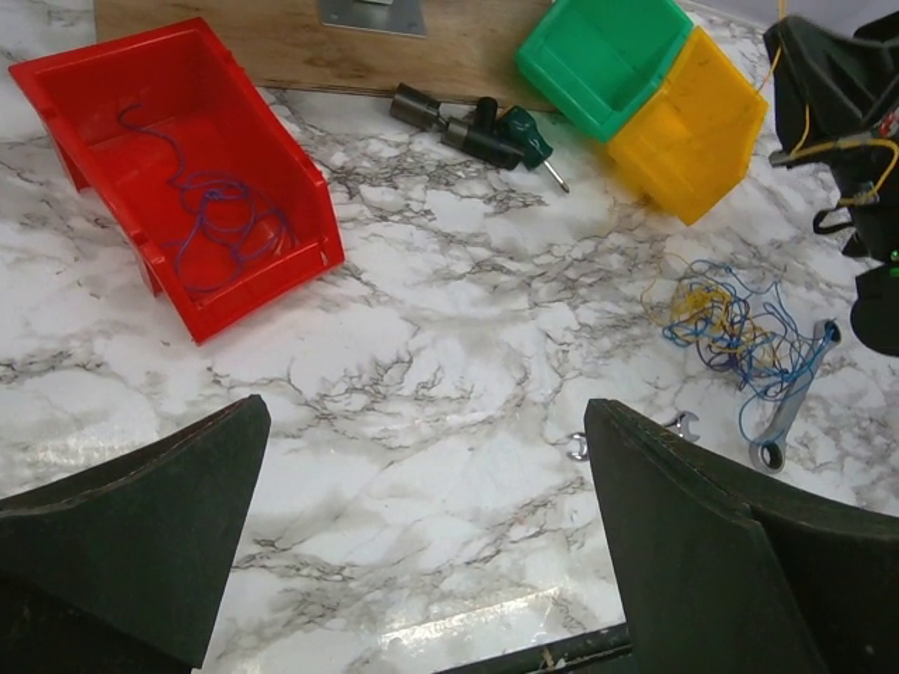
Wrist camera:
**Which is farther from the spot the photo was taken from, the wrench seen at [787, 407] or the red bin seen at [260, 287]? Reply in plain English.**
Of the wrench seen at [787, 407] and the red bin seen at [260, 287], the one farther from the camera is the wrench.

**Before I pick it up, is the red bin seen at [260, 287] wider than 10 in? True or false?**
false

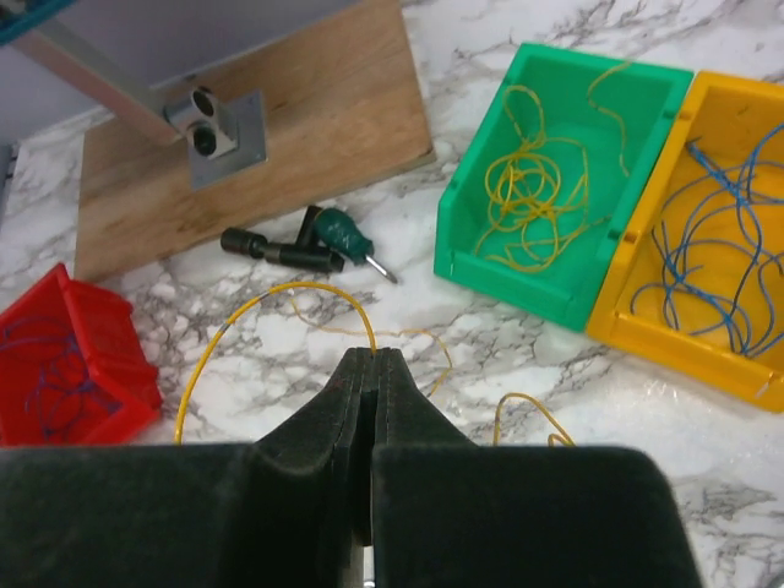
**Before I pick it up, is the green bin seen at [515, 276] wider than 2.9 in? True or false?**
true

